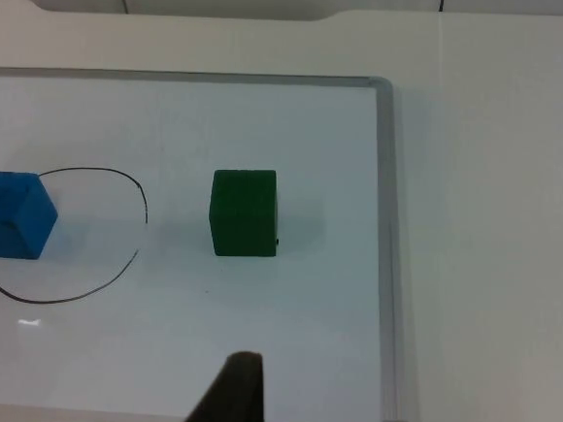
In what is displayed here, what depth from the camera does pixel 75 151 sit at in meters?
0.561

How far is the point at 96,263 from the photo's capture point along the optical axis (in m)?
0.473

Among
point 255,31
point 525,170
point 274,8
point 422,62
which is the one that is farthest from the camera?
point 274,8

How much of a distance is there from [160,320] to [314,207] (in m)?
0.160

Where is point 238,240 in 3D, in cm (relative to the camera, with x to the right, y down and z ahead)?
(-3.3, 2.2, 45.4)

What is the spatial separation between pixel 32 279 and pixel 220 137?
8.34 inches

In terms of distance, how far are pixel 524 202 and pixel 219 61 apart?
352mm

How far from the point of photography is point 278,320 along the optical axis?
1.413ft

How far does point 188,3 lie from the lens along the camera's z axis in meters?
0.761

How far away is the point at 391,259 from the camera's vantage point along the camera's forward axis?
466 mm

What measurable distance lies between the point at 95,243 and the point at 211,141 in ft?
0.489

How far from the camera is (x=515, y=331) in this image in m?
0.423

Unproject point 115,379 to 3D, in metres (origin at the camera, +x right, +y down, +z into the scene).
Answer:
(-0.114, 0.116, 0.405)

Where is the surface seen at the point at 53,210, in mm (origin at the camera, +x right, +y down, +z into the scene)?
(-188, -1, 494)

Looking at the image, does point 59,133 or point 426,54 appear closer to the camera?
point 59,133

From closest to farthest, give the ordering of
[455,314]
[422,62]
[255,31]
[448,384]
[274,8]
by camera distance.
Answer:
1. [448,384]
2. [455,314]
3. [422,62]
4. [255,31]
5. [274,8]

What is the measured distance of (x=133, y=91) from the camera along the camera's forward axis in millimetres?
621

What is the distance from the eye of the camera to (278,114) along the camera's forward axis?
0.588 meters

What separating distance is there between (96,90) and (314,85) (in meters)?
0.225

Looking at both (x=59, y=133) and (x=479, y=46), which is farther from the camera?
(x=479, y=46)

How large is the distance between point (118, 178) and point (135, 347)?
17.6cm

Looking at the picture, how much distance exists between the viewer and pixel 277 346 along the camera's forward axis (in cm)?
41.6

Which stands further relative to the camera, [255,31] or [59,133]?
[255,31]
